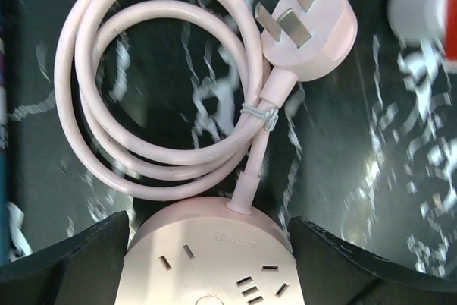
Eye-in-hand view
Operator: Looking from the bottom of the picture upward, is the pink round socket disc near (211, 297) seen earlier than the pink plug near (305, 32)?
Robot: yes
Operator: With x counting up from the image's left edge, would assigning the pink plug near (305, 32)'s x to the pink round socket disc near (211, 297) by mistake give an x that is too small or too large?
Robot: too large
